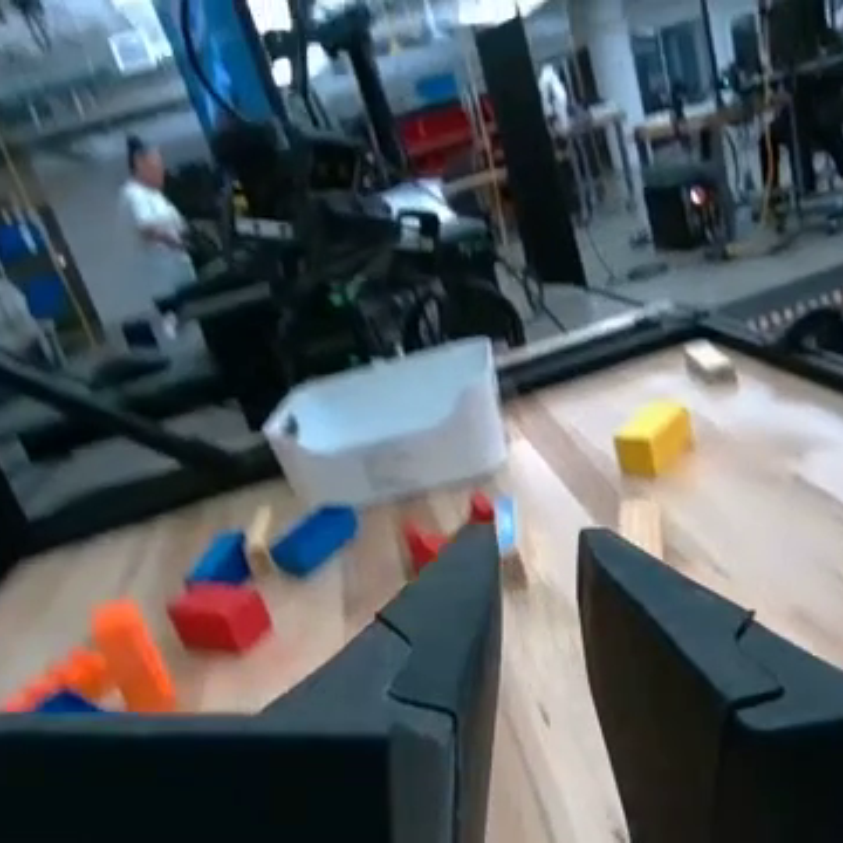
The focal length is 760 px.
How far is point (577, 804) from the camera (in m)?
0.302
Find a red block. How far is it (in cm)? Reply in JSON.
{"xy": [218, 617], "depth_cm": 46.6}
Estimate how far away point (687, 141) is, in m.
4.979
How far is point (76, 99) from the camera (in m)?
4.209
